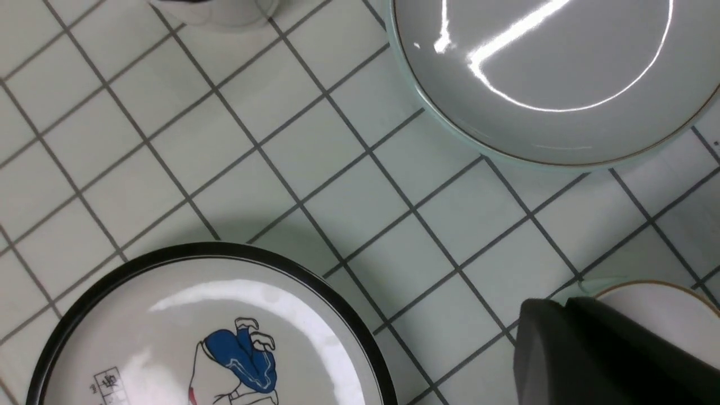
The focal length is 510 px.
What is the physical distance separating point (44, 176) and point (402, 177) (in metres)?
0.198

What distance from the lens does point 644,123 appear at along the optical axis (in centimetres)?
25.4

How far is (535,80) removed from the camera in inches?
10.55

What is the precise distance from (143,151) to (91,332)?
0.323 feet

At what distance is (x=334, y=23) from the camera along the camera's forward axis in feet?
0.917

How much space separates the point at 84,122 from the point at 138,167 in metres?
0.040

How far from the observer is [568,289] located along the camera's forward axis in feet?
0.875

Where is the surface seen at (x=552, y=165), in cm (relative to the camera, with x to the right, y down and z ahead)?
(9.4, -2.1, 25.0)

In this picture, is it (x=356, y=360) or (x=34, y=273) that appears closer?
(x=356, y=360)

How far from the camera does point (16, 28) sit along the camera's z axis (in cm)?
28.7

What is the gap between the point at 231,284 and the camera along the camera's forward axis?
0.264m

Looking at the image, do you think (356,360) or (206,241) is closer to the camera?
(356,360)

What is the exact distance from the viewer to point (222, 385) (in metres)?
0.267

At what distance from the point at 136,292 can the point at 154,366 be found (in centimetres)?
4.1

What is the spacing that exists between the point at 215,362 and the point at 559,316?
0.683 feet

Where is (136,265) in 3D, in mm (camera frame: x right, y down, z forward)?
(-112, 28, 255)

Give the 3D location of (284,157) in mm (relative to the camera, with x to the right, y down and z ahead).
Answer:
(-42, -28, 278)

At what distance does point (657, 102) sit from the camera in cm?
25.5

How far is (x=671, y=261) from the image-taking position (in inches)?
10.43

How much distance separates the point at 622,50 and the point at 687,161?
0.068 meters

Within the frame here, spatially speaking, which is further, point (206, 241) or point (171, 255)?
point (206, 241)
